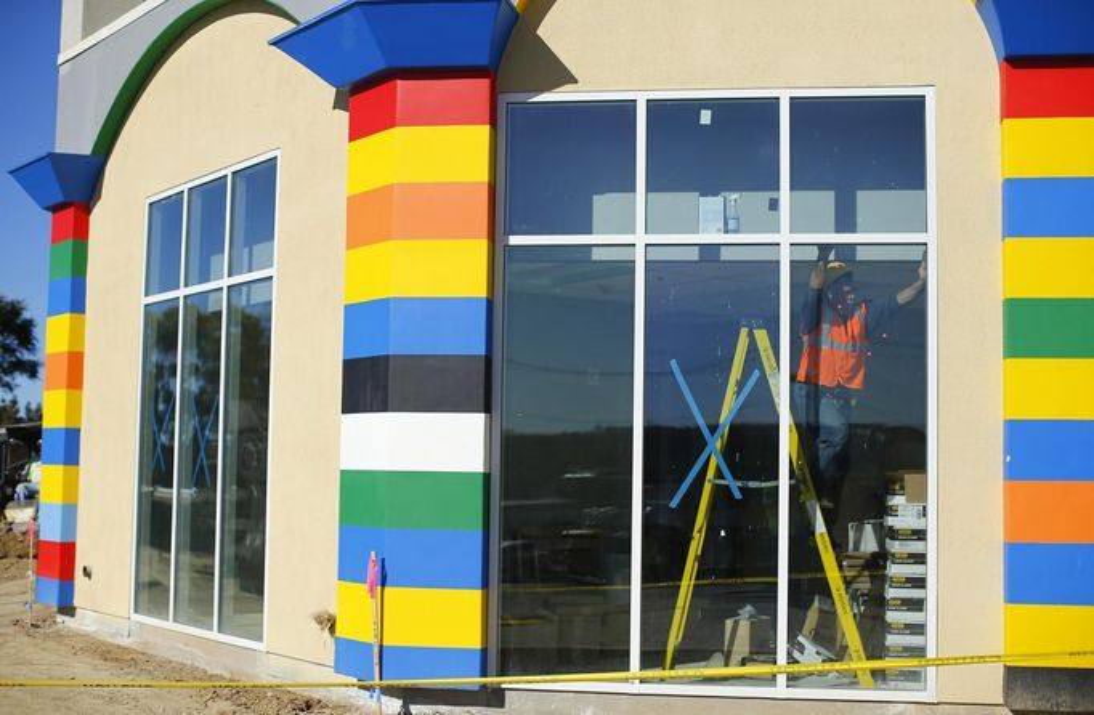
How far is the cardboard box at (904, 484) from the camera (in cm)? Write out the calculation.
Edges: (887, 487), (927, 487)
Physical span ≈ 26.8 cm
Span in the image = 927 - 887 = 40 px
Focal length ≈ 1160 px
Distance from the camera = focal length × physical span / span in the image = 1160 × 26.8 / 40 = 777.2 cm
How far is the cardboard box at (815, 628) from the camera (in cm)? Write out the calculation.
Edges: (802, 626), (845, 644)
Physical span ≈ 31.5 cm
Span in the image = √((845 - 802)² + (644 - 626)²) = 47 px
Distance from the camera = focal length × physical span / span in the image = 1160 × 31.5 / 47 = 777.4 cm
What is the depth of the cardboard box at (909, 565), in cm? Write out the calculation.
Edges: (886, 563), (926, 565)
Physical span ≈ 27.3 cm
Span in the image = √((926 - 886)² + (565 - 563)²) = 40 px
Distance from the camera = focal length × physical span / span in the image = 1160 × 27.3 / 40 = 791.7 cm
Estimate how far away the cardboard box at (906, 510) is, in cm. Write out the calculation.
Edges: (886, 510), (926, 511)
Physical span ≈ 26.8 cm
Span in the image = √((926 - 886)² + (511 - 510)²) = 40 px
Distance from the camera = focal length × physical span / span in the image = 1160 × 26.8 / 40 = 777.2 cm
